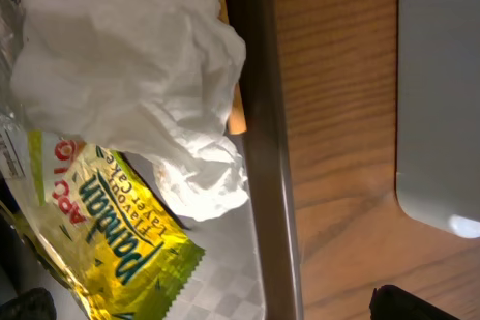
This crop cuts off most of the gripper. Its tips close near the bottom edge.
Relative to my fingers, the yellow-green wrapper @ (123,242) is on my left.
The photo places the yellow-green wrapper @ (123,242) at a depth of 12.1 centimeters.
